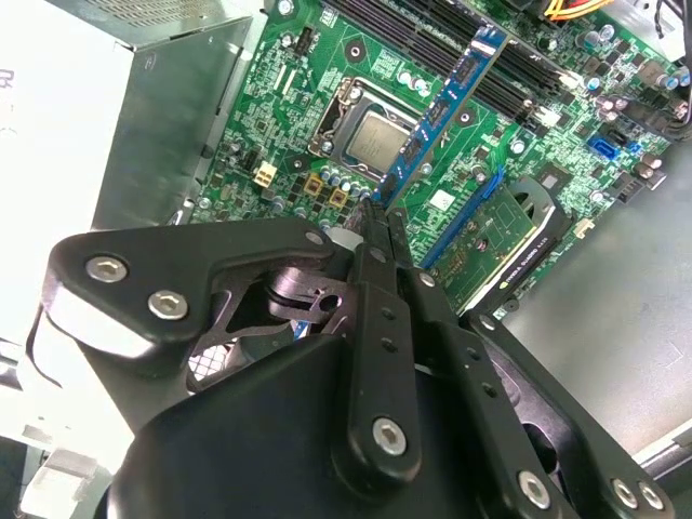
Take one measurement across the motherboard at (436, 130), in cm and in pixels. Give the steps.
Physical size ≈ 24.8 cm
Edge pixels: (252, 66), (631, 198)
Size in pixels = √((631 - 252)² + (198 - 66)²) = 401 px
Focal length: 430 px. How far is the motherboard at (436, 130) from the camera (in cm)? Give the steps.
Distance from the camera = focal length · physical size / size in pixels = 430 · 24.8 / 401 = 26.6 cm
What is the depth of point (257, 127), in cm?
26.3
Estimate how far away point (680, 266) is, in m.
0.23
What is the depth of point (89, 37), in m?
0.11
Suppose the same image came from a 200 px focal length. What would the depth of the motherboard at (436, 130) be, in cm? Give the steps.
Distance from the camera = focal length · physical size / size in pixels = 200 · 24.8 / 401 = 12.4 cm
